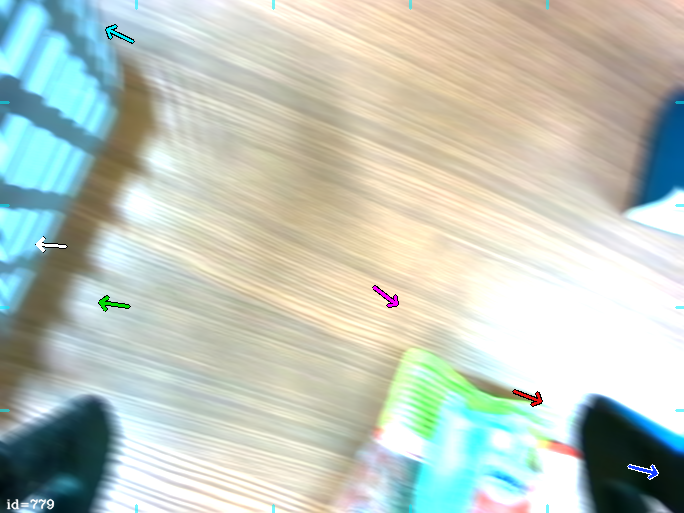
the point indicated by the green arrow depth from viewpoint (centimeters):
31.5
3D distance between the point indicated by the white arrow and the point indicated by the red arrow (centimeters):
38.3
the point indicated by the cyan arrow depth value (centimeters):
31.0
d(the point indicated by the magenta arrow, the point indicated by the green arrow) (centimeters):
20.9
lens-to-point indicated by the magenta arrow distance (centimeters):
35.3
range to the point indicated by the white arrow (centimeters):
28.1
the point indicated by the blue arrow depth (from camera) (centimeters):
7.0
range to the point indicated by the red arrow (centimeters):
37.7
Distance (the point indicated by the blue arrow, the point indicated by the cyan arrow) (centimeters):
36.7
